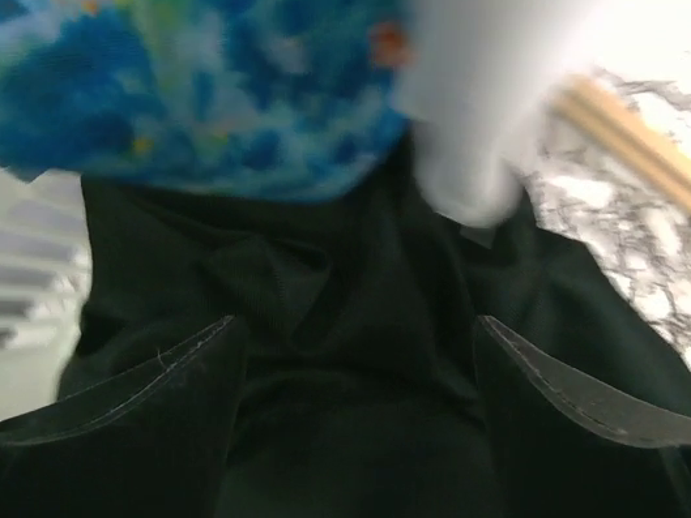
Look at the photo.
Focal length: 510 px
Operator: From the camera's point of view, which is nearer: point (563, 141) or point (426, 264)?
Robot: point (426, 264)
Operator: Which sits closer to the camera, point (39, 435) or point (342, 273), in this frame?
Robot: point (39, 435)
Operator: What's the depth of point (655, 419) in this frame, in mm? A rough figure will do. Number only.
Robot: 72
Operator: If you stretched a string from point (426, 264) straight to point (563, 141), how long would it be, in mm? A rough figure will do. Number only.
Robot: 219
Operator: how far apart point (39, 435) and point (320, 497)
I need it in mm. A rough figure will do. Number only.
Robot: 144
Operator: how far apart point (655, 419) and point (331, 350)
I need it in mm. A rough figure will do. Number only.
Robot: 128
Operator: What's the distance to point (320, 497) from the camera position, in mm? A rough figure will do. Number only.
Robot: 194
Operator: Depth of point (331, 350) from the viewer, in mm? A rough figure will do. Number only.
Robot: 189
